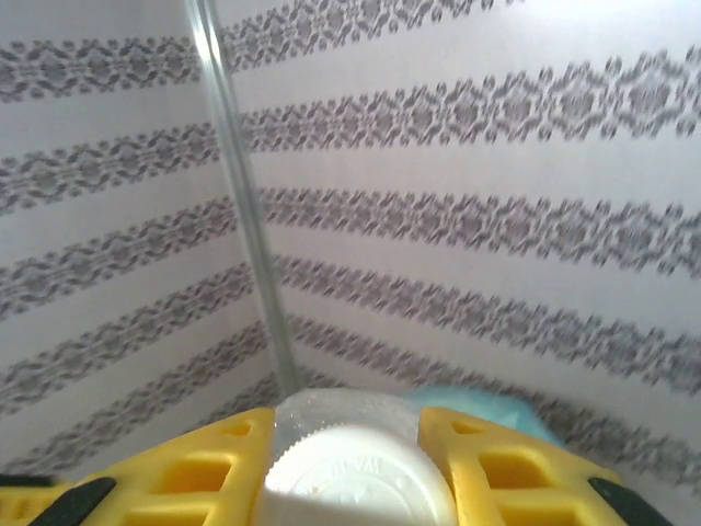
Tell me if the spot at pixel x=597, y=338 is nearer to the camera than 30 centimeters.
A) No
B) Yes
A) No
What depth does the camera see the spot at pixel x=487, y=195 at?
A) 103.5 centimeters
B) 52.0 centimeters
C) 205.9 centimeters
B) 52.0 centimeters
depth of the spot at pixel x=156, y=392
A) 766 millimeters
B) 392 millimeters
A) 766 millimeters
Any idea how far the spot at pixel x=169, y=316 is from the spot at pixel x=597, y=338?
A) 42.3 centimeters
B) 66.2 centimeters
B) 66.2 centimeters
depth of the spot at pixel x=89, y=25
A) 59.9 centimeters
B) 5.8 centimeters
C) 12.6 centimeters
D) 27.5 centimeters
A) 59.9 centimeters
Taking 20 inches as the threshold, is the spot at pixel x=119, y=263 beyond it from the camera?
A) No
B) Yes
B) Yes
